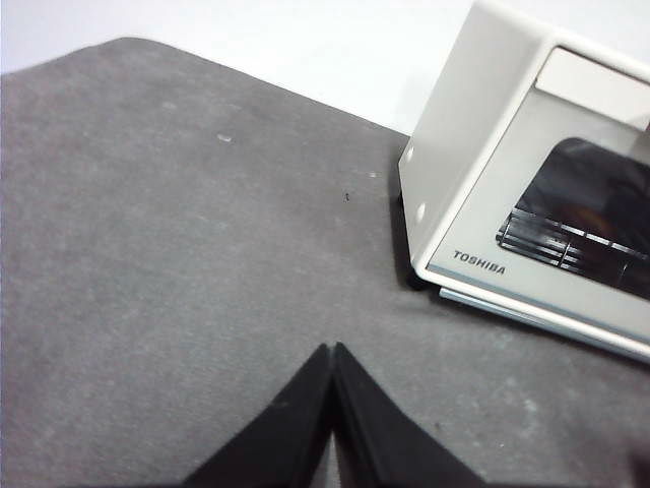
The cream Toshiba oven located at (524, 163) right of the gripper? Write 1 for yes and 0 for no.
1
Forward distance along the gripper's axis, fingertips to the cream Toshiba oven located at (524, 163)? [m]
0.191 m
